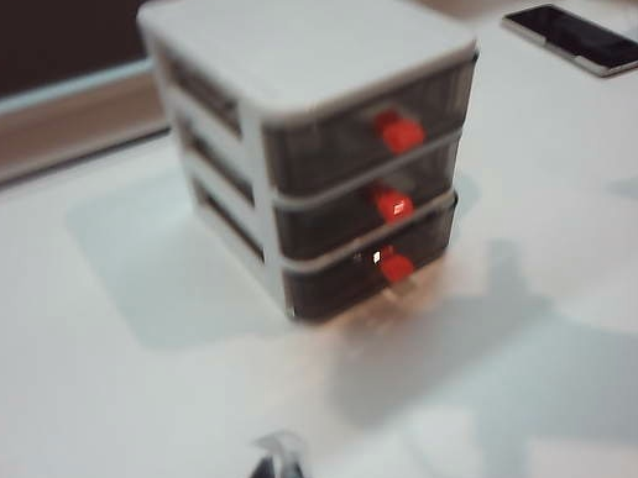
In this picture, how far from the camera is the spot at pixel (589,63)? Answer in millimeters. 581 mm
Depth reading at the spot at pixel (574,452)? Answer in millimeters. 287 mm
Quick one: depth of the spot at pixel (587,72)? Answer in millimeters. 586 mm
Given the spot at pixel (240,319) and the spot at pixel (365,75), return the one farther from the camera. The spot at pixel (240,319)
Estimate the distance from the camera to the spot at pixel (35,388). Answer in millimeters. 330 mm
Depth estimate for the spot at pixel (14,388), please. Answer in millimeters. 331 mm
